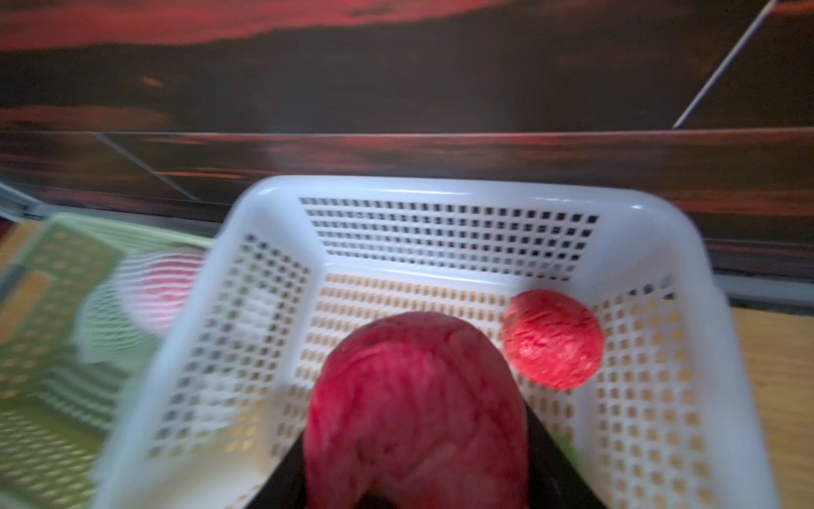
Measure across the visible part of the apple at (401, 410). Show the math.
Actual span ≈ 5.3 cm
Endpoints: (308, 410), (525, 410)
Apparent span = 525 - 308 = 217 px
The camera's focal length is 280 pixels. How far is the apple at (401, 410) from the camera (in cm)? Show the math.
Distance = focal length * actual span / apparent span = 280 * 5.3 / 217 = 6.8 cm
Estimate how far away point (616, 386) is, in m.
0.200
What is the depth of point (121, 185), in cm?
36.0
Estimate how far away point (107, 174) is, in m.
0.340
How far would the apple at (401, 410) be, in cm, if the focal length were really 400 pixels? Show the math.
Distance = focal length * actual span / apparent span = 400 * 5.3 / 217 = 9.8 cm
